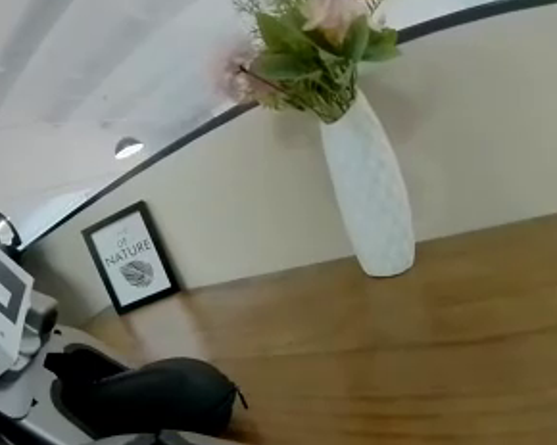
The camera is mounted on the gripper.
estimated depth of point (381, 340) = 23.4 cm
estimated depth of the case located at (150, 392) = 14.8 cm
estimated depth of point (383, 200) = 32.2 cm
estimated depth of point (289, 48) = 27.5 cm
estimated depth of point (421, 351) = 20.7 cm
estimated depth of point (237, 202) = 49.7 cm
